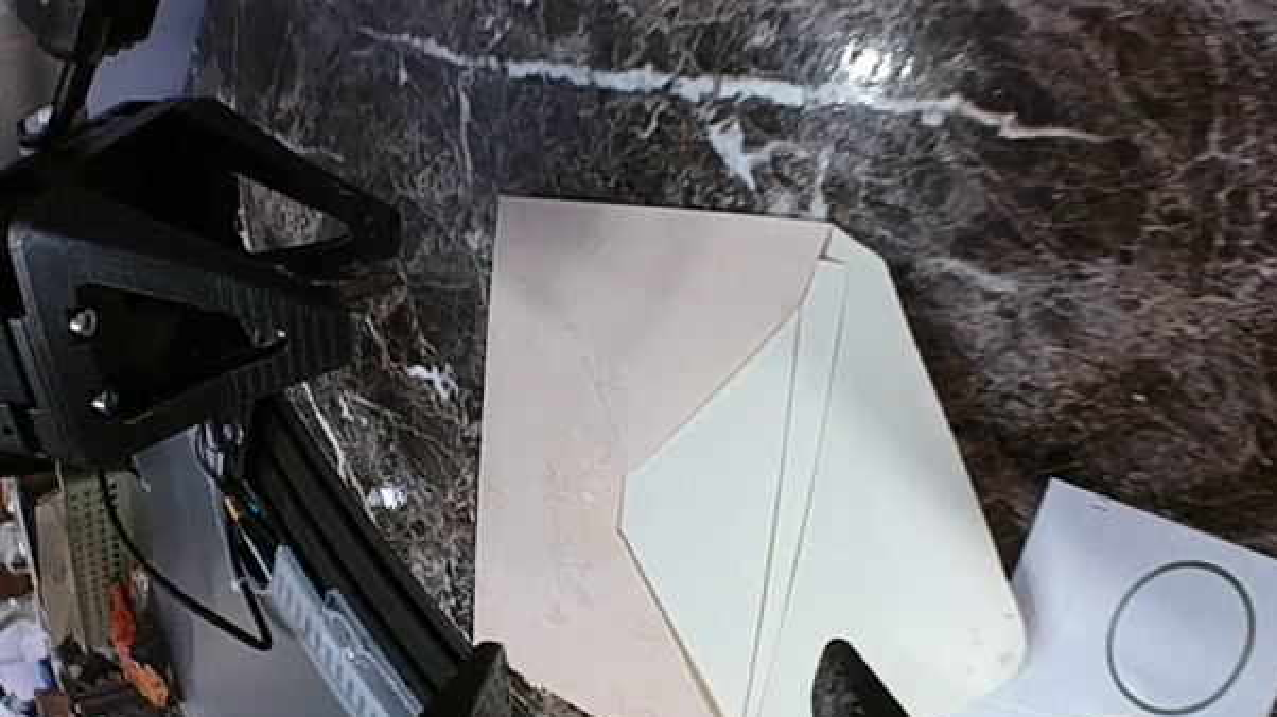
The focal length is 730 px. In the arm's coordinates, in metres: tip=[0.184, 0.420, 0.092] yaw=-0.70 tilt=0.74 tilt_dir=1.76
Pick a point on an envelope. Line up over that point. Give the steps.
Envelope: pixel (728, 486)
Where the gripper would land: (860, 529)
Offset right in the image ≈ -0.034 m
Offset up in the image ≈ 0.006 m
Image right, in the arm's axes = (cos(yaw), sin(yaw)) = (cos(-0.70), sin(-0.70)) = (0.765, -0.644)
Image up, in the arm's axes = (-sin(yaw), cos(yaw)) = (0.644, 0.765)
Move = offset right * image right + offset up * image up = -0.034 * (0.765, -0.644) + 0.006 * (0.644, 0.765) = (-0.022, 0.026) m
Goal = tip + move = (0.184, 0.420) + (-0.022, 0.026) = (0.162, 0.446) m
Distance to move = sqrt((-0.022)^2 + 0.026^2) = 0.034 m
Lined up already (within 0.02 m)? 0.034 >= 0.02, so no
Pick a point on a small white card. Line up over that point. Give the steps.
Small white card: pixel (1167, 628)
Where the gripper would land: (860, 529)
Offset right in the image ≈ 0.073 m
Offset up in the image ≈ -0.015 m
Image right, in the arm's axes = (cos(yaw), sin(yaw)) = (cos(-0.70), sin(-0.70)) = (0.765, -0.644)
Image up, in the arm's axes = (-sin(yaw), cos(yaw)) = (0.644, 0.765)
Move = offset right * image right + offset up * image up = 0.073 * (0.765, -0.644) + (-0.015) * (0.644, 0.765) = (0.046, -0.058) m
Goal = tip + move = (0.184, 0.420) + (0.046, -0.058) = (0.230, 0.362) m
Distance to move = sqrt(0.046^2 + (-0.058)^2) = 0.074 m
Lined up already (within 0.02 m)? 0.074 >= 0.02, so no
